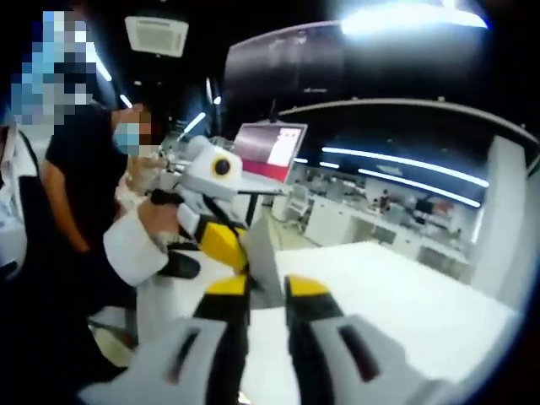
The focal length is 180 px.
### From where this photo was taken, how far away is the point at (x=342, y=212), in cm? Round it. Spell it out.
Two hundred sixty-two centimetres.

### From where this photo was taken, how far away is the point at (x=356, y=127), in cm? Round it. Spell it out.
Three hundred sixty-two centimetres.

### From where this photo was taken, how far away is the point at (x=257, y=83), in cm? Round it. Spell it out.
Sixty-two centimetres.

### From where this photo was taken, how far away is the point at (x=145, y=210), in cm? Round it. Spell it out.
Twenty-two centimetres.

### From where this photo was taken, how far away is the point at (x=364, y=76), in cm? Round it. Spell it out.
One hundred eighty-six centimetres.

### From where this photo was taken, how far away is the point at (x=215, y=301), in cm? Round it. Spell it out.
Eight centimetres.

